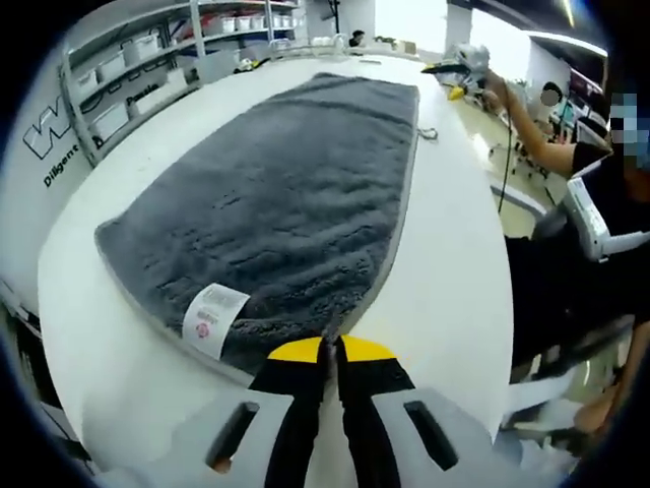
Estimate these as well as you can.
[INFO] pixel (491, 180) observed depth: 47.6 centimeters
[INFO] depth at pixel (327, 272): 14.3 centimeters
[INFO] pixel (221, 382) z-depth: 10.4 centimeters
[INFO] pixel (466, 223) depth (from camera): 17.5 centimeters
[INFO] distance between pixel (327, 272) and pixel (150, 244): 17.4 centimeters
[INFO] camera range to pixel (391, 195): 18.7 centimeters
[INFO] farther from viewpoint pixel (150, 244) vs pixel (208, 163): pixel (208, 163)
